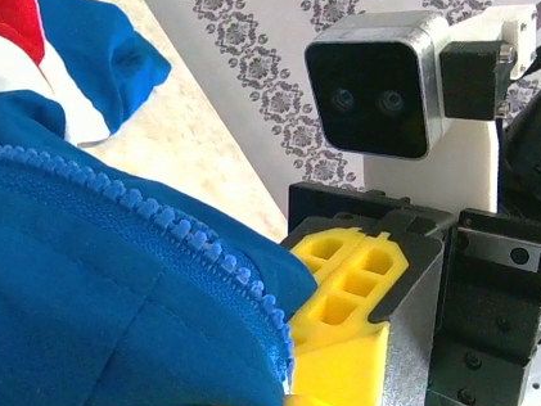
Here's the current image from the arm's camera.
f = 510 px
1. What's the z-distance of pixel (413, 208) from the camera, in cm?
17.8
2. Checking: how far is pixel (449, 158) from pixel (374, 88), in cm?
4.0
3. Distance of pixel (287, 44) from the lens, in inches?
29.2
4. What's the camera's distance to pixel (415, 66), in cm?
15.1
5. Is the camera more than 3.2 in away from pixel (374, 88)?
yep
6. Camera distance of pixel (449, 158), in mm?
180
